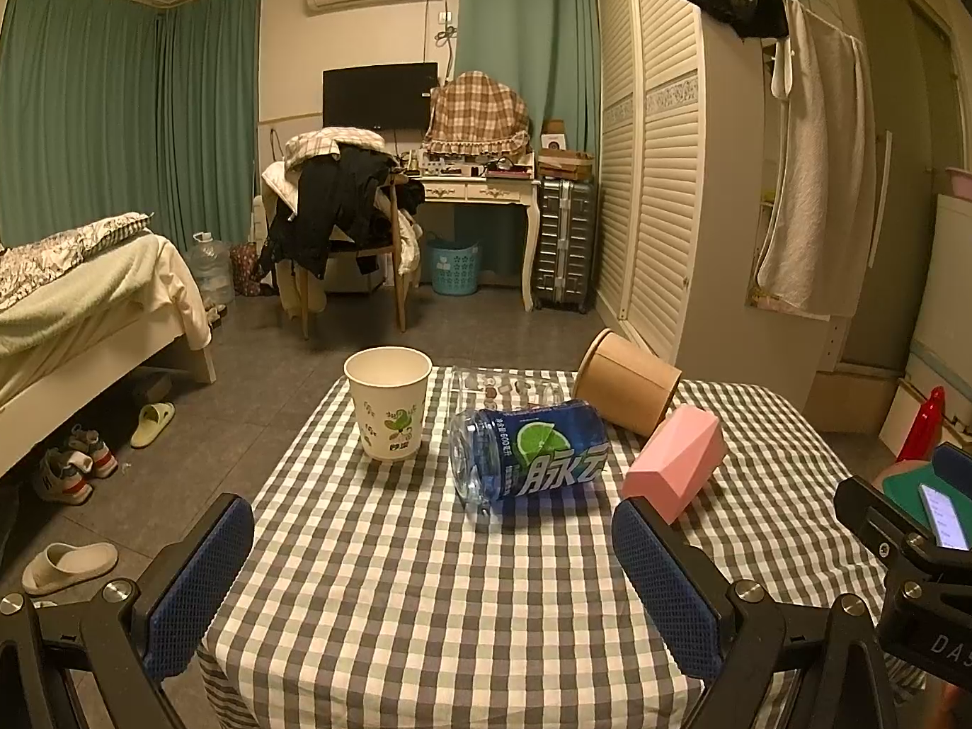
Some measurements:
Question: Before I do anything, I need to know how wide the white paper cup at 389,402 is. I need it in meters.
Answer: 0.061 m

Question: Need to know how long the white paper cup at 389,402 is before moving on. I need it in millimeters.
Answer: 98 mm

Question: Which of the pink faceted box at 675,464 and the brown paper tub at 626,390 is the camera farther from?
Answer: the brown paper tub

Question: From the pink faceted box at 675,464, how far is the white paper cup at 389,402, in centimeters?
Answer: 21.7 cm

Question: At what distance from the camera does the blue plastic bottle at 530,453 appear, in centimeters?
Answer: 28.6 cm

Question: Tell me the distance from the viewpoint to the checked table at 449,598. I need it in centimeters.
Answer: 23.8 cm

